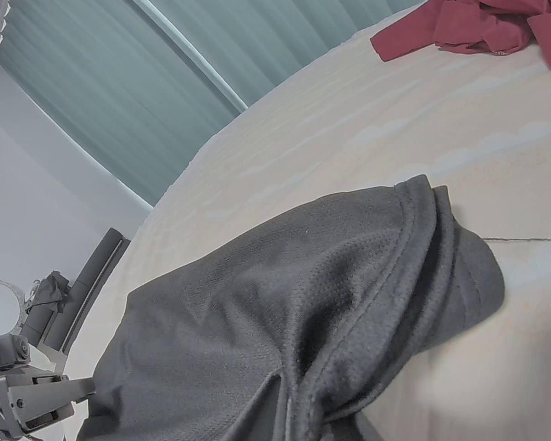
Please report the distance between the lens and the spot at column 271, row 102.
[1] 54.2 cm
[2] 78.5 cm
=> 2
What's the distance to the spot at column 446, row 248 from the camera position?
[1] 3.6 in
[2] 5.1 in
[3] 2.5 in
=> 1
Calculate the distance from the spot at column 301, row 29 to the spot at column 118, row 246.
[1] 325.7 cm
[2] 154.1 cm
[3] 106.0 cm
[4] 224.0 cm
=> 4
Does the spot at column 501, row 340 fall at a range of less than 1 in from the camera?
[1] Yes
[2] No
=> 2
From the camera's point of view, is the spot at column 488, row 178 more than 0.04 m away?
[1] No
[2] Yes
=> 2
